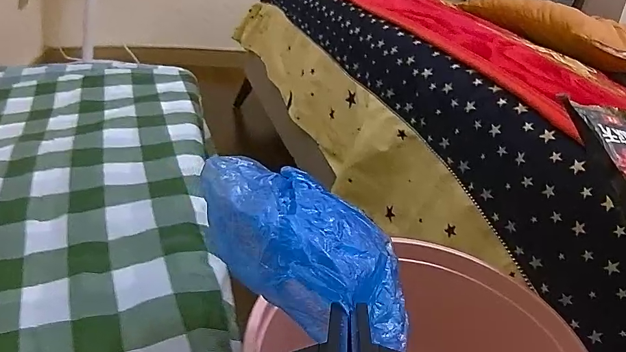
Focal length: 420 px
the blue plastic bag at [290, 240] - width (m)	0.042
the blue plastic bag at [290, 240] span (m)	0.087
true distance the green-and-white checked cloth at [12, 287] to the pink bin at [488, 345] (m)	0.357
